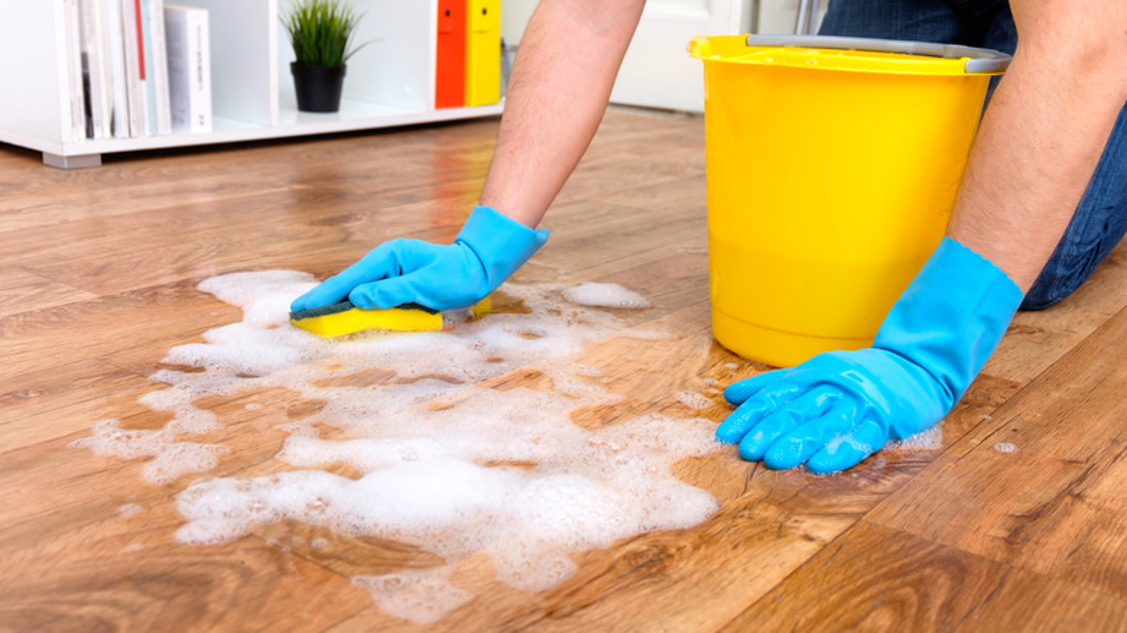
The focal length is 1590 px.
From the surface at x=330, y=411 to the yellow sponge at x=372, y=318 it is 0.19 m.
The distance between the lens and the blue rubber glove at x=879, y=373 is 1.20 m.
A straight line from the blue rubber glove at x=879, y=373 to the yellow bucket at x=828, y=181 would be 0.17 m long.
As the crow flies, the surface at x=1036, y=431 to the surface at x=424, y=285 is 0.52 m.
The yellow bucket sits 1.28 m from the camera.
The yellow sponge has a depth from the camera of 1.37 m.
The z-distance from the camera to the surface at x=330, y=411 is 1.20 m.
